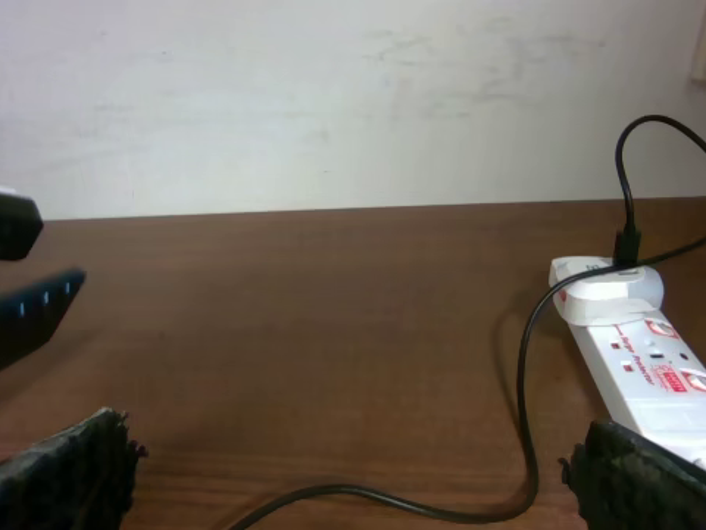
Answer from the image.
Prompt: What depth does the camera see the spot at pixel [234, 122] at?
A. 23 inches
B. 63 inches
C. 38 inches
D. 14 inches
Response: A

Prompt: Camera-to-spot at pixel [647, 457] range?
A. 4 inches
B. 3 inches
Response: B

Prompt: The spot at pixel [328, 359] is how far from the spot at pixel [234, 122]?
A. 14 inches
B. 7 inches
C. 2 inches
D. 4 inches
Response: A

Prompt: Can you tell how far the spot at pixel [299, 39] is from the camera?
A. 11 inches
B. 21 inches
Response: B

